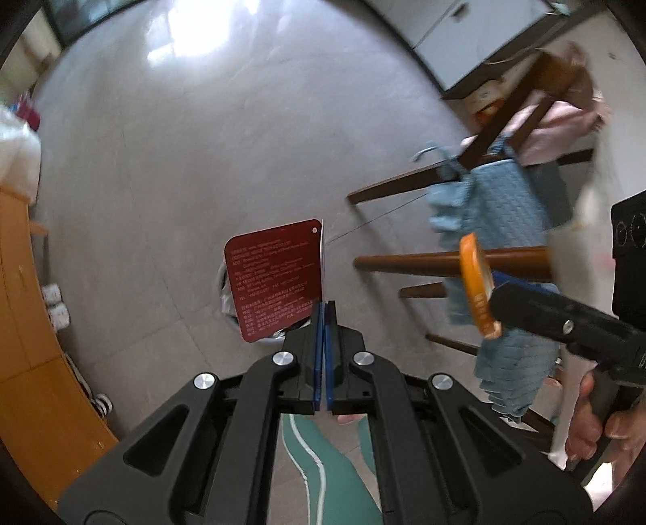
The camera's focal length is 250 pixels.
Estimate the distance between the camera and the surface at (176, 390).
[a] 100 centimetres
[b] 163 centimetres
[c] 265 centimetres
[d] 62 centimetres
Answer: [d]
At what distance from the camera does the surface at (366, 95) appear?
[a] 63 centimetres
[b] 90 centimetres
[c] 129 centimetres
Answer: [b]
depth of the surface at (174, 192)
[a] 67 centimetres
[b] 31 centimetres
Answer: [a]
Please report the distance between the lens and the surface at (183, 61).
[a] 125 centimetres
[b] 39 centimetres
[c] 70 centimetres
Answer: [c]
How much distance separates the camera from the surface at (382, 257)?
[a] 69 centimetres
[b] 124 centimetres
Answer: [a]
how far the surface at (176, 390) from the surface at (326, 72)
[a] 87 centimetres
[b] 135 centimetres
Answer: [b]
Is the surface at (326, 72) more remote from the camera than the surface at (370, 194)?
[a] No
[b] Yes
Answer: [b]
